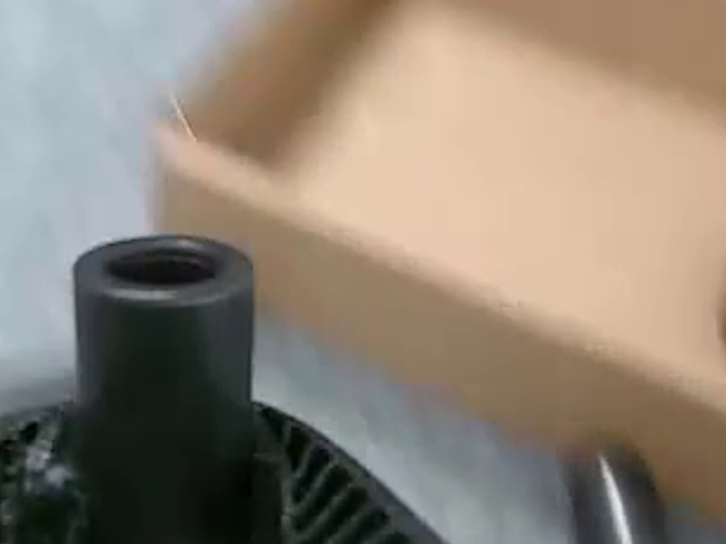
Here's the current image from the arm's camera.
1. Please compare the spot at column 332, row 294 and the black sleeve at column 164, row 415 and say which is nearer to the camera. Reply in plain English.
The spot at column 332, row 294 and the black sleeve at column 164, row 415 differ in depth, and the closer of them is the black sleeve at column 164, row 415.
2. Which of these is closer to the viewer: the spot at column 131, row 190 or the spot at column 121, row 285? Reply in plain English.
Comparing the spot at column 131, row 190 and the spot at column 121, row 285, the smaller distance from the camera belongs to the spot at column 121, row 285.
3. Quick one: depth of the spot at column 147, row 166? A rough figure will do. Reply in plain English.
From the viewpoint of this photo, the spot at column 147, row 166 is 30 centimetres away.
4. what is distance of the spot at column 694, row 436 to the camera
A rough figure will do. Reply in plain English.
The spot at column 694, row 436 has a depth from the camera of 24 centimetres.
